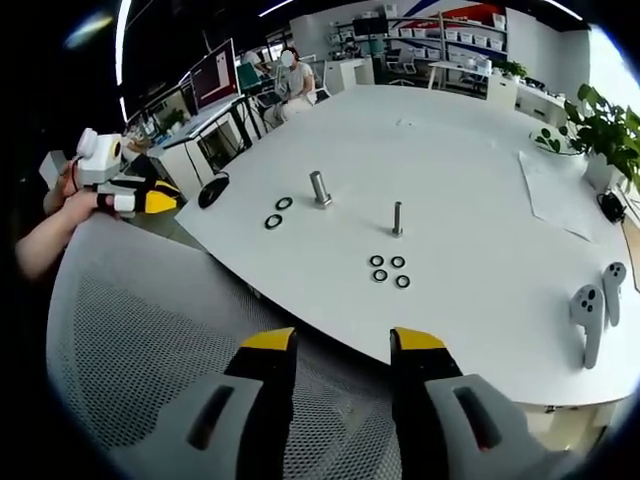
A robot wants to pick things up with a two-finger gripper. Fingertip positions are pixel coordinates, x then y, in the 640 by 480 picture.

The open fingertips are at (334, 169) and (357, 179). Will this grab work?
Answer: No

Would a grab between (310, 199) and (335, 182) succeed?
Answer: Yes

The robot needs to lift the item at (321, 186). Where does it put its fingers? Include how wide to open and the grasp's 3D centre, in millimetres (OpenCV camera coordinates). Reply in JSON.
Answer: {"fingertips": [[308, 192], [330, 185]], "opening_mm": 39, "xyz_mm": [-31, -82, 350]}

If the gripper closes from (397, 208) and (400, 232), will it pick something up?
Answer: Yes

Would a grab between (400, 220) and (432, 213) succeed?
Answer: No

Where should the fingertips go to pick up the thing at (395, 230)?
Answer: [[387, 218], [407, 221]]

